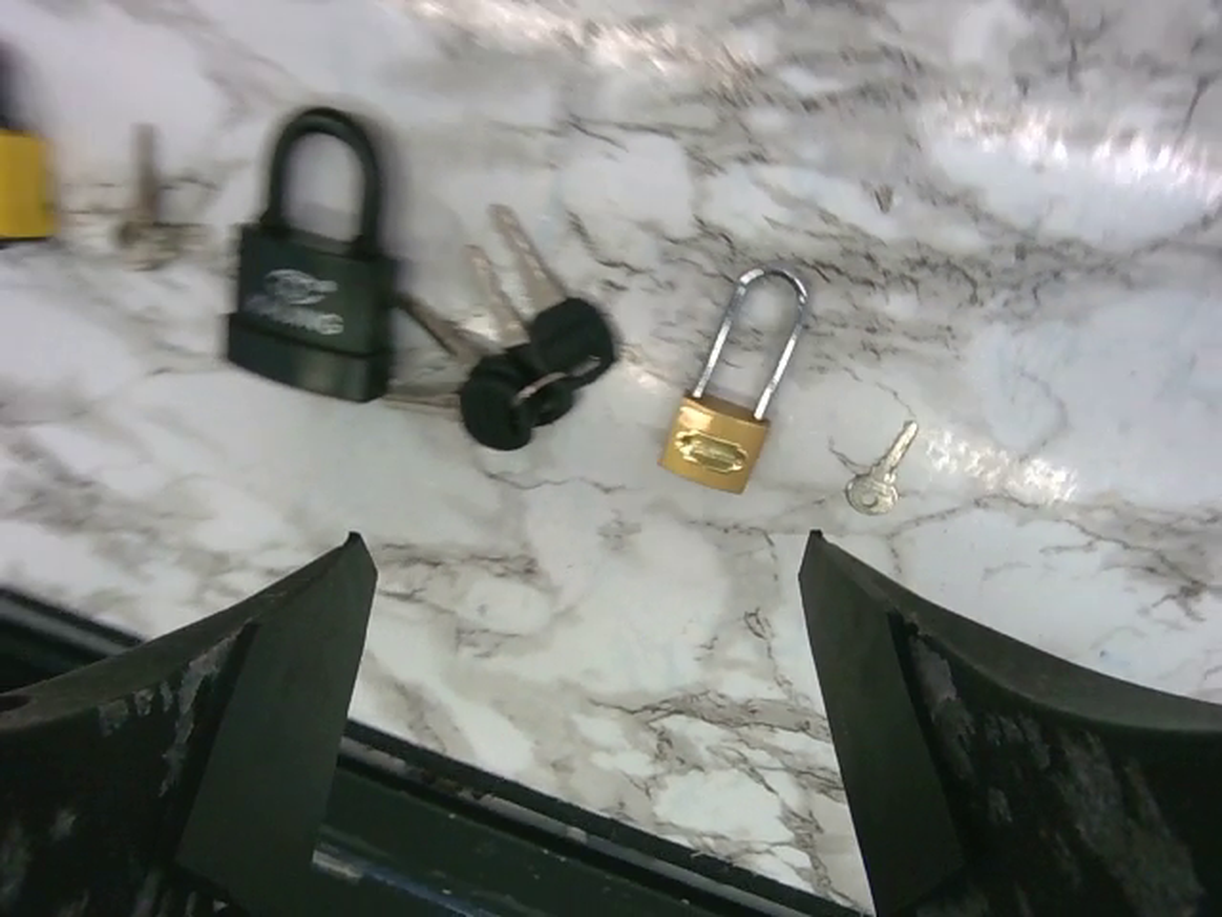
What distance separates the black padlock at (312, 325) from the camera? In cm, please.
Maybe 24.2 cm.
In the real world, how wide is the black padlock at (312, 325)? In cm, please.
roughly 4.8 cm
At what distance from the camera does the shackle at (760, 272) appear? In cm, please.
It's roughly 23.0 cm from the lens.
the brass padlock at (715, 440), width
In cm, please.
Looks like 2.4 cm.
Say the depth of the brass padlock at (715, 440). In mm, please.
Estimated at 242 mm.
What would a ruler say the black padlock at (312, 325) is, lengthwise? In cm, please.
8.9 cm or so.
